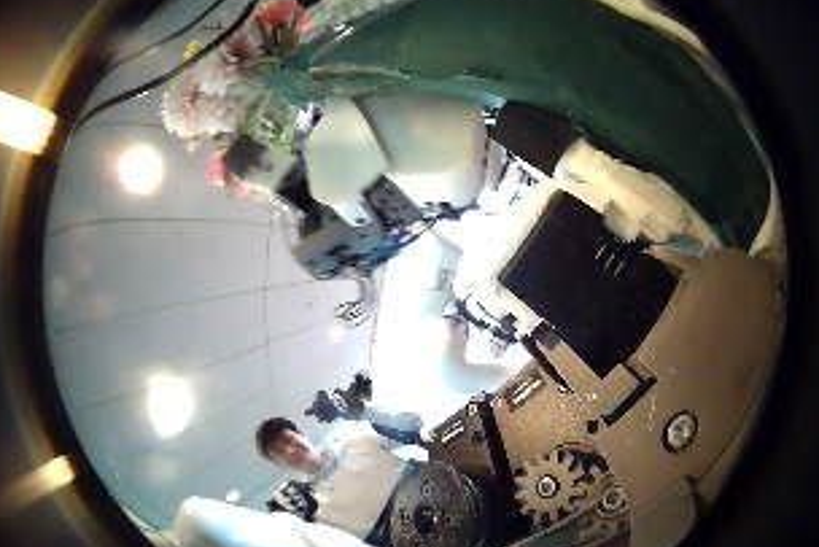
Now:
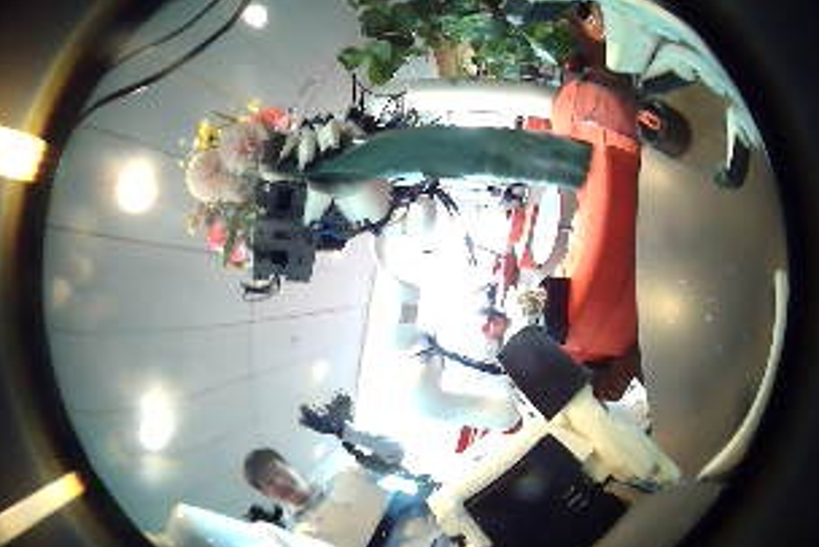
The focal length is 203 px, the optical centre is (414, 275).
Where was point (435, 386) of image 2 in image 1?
[459, 358]
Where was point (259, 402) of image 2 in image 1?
[276, 368]
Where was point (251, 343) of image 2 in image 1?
[267, 310]
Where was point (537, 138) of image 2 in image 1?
moved
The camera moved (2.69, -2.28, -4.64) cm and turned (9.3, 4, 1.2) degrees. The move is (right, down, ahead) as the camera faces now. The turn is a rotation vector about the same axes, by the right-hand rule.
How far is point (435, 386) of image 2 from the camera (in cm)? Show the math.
Match in image 1: (459, 358)
Lens distortion: too large to triangulate
Depth ≈ 38.8 cm
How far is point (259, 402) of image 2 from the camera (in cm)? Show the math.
Match in image 1: (276, 368)
Lens distortion: too large to triangulate
Depth ≈ 145.4 cm
